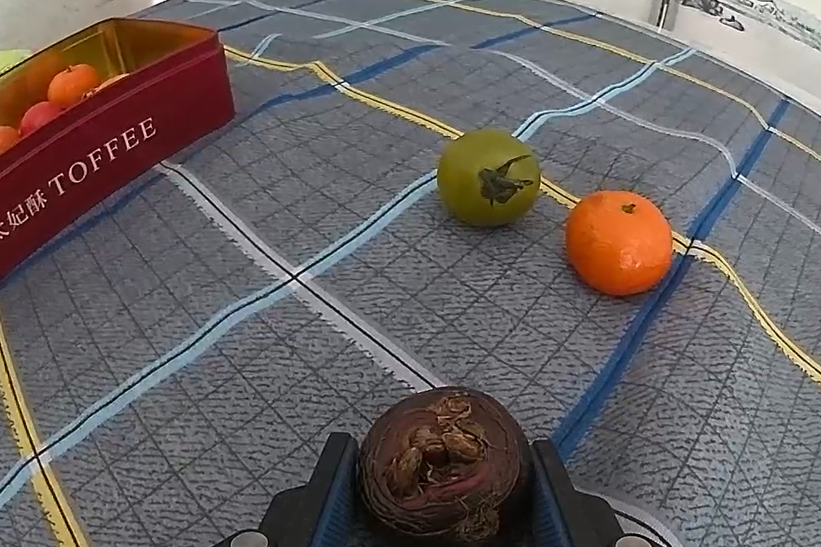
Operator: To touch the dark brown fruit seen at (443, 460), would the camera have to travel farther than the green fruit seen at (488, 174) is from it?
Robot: no
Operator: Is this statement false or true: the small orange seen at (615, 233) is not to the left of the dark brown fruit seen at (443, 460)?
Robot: true
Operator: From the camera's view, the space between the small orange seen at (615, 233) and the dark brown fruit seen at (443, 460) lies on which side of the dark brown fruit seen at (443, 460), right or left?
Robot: right
